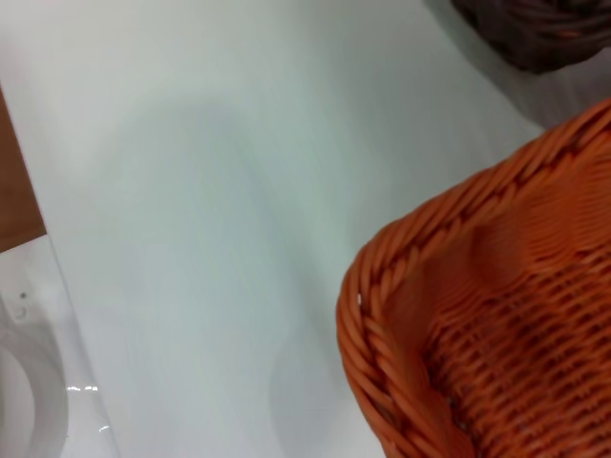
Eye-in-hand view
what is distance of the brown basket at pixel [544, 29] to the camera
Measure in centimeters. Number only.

20.5

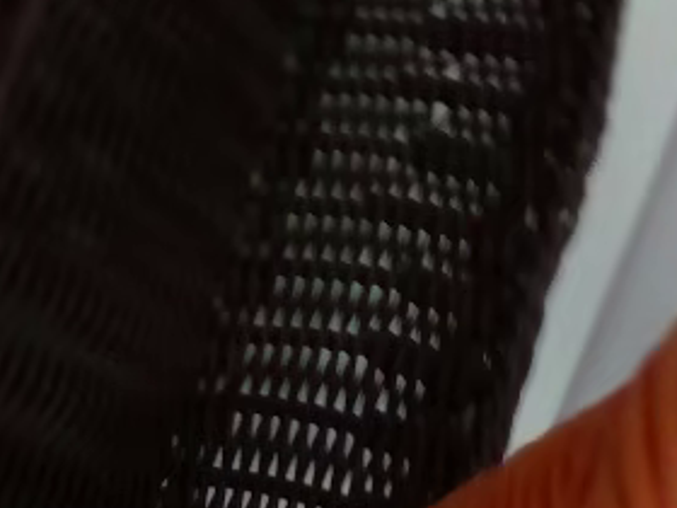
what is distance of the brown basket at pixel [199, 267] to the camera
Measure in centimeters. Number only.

42.7

